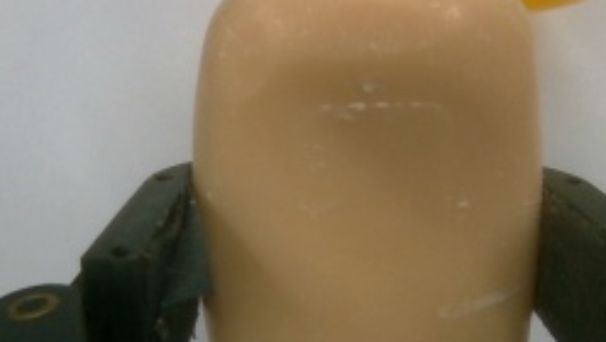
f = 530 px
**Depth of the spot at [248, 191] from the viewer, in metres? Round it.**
0.08 m

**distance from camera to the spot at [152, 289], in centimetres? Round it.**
7 cm

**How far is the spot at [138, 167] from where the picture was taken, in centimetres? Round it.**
17 cm

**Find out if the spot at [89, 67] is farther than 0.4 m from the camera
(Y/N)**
N

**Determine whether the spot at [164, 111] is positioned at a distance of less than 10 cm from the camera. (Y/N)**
N

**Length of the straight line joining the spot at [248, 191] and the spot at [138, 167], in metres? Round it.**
0.10 m

